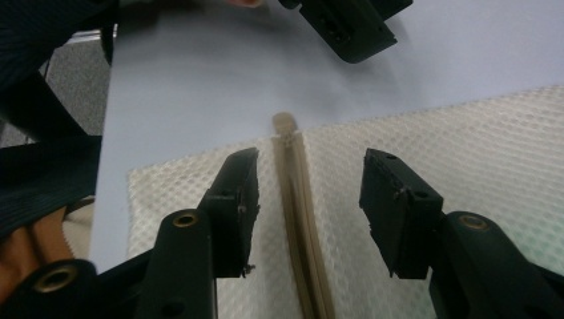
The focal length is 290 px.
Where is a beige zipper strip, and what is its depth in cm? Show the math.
Position in the image: (306, 257)
Edge pixels: (284, 219), (313, 214)
Apparent size = sqrt((313 - 284)^2 + (219 - 214)^2) = 29 px
Actual size: about 1.3 cm
Depth = focal length * actual size / apparent size = 290 * 1.3 / 29 = 13.0 cm
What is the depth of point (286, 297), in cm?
11.8
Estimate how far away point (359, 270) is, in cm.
12.0
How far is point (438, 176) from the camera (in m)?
0.136
